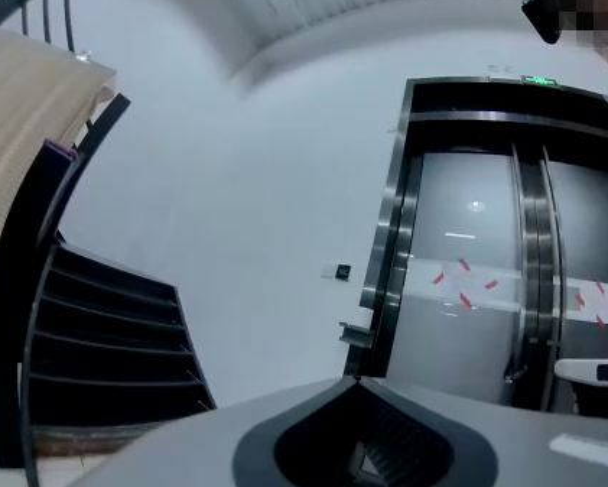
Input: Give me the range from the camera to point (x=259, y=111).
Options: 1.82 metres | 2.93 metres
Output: 2.93 metres
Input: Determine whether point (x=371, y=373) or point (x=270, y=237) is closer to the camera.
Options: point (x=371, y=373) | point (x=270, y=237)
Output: point (x=371, y=373)
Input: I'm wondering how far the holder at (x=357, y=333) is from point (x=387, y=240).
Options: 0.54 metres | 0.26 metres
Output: 0.54 metres
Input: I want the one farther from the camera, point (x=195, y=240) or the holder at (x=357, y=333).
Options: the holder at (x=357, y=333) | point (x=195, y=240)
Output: point (x=195, y=240)
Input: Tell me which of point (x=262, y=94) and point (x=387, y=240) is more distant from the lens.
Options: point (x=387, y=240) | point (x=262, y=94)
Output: point (x=262, y=94)
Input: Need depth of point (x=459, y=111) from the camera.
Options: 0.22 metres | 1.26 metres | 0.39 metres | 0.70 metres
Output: 1.26 metres
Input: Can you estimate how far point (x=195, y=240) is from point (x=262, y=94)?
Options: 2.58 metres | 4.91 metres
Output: 2.58 metres
